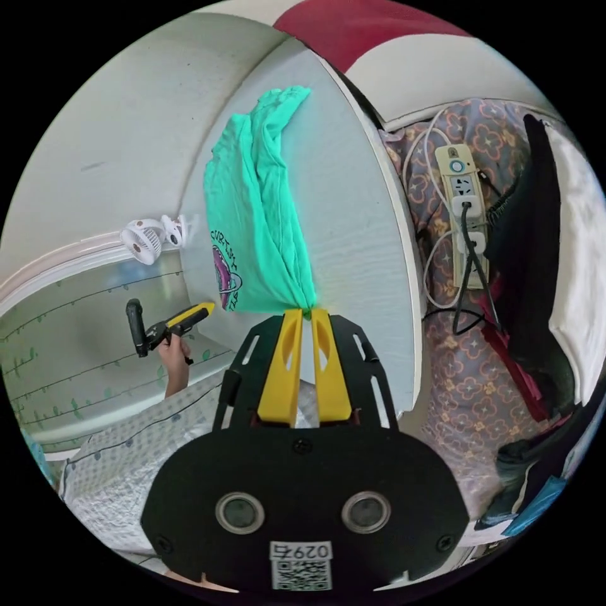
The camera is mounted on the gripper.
Looking at pixel [302, 197] and pixel [362, 233], the one further back is pixel [302, 197].
The camera is separated from pixel [361, 188] by 5 inches.
Depth-wise, pixel [302, 237] exceeds pixel [342, 259] by 1 inch.
The distance from the camera to pixel [177, 307] is 35 inches.
Going straight from pixel [302, 237] to pixel [330, 401] covers 7 inches.
